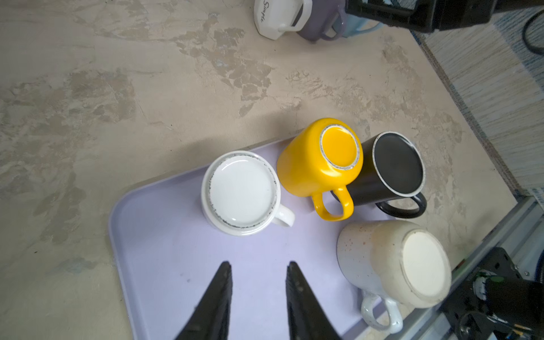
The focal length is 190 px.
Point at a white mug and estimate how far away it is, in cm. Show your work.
Position in the image: (241, 193)
Endpoints: (201, 201), (280, 184)
Size in pixels = √((280 - 201)² + (201 - 184)²) = 81 px
Physical size ≈ 8.0 cm
Depth = focal length · physical size / size in pixels = 190 · 8.0 / 81 = 18.8 cm
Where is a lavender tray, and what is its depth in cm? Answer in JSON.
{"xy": [164, 265], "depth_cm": 22.4}
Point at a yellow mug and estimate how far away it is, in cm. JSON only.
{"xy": [318, 159], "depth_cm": 20.6}
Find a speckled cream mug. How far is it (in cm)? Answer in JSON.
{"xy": [391, 258], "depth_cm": 20.5}
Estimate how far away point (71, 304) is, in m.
0.197
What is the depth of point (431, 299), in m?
0.196
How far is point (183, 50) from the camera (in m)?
0.315
